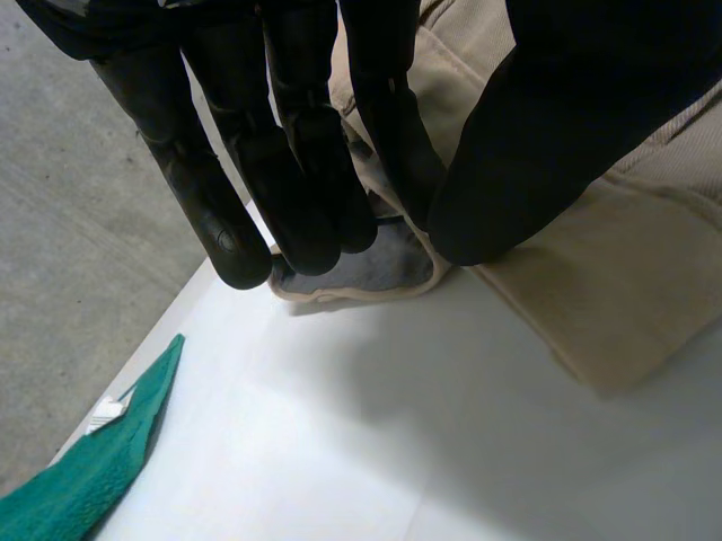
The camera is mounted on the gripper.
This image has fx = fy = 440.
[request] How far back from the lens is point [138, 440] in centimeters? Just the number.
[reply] 25.3
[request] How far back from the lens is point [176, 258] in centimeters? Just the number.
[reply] 59.6
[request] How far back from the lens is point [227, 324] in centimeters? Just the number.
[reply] 31.5
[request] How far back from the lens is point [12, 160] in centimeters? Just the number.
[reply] 50.3
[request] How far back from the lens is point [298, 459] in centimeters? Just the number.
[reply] 16.5
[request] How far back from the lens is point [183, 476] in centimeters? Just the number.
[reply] 21.3
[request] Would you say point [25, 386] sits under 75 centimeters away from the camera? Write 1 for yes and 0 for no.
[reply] 1
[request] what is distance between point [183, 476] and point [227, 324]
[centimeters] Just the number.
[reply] 12.0
